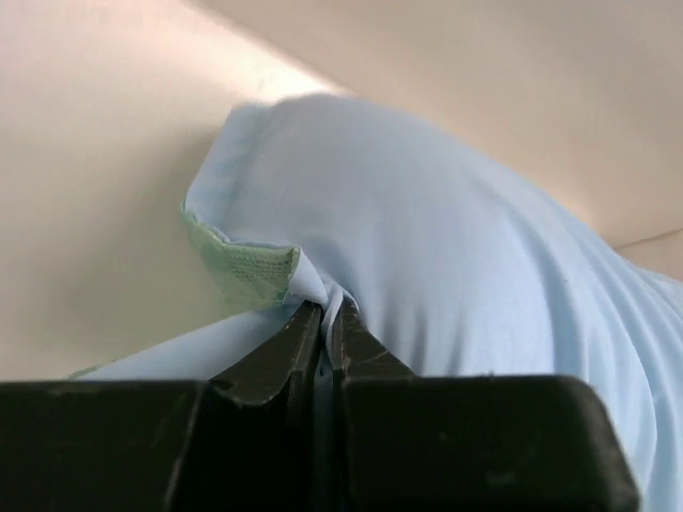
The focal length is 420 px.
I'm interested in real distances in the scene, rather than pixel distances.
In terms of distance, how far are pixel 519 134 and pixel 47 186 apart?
24.62 inches

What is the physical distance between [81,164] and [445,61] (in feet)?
1.46

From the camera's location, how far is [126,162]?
0.40m

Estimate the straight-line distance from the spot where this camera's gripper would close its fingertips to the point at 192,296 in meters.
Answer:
0.28

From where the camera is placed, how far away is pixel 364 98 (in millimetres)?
618

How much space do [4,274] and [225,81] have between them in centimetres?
30.7

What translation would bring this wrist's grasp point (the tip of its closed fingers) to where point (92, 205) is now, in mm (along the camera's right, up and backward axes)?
(-220, 67, -221)

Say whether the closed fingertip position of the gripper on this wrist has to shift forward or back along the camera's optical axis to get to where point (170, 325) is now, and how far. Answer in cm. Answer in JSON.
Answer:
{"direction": "forward", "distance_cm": 22.8}

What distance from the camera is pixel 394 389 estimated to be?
33 millimetres

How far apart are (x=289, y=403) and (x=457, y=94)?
24.14 inches

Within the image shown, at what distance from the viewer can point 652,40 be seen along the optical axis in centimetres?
49.2

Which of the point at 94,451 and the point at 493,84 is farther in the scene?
the point at 493,84

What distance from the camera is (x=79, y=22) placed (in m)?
0.41

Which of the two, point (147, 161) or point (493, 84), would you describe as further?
point (493, 84)

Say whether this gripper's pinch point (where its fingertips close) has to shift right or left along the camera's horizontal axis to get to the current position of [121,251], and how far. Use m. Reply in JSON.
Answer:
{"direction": "left", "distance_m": 0.195}

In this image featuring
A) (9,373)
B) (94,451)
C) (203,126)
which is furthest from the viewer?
(203,126)

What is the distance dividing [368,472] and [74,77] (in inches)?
19.16

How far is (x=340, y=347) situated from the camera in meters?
0.10

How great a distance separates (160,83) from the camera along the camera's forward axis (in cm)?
44.3

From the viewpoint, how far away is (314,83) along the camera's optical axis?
1.886 ft

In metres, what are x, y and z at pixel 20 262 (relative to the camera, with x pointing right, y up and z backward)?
(-0.258, -0.001, -0.329)

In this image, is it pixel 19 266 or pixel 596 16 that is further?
pixel 596 16

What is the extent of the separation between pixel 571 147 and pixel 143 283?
0.66 meters

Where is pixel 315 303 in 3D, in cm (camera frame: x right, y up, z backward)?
(-1.0, -1.4, -13.7)

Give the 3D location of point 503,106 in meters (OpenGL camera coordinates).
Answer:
(0.231, 0.227, -0.605)

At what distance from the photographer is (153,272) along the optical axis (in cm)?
38.3

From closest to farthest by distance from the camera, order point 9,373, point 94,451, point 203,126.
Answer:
point 94,451, point 9,373, point 203,126
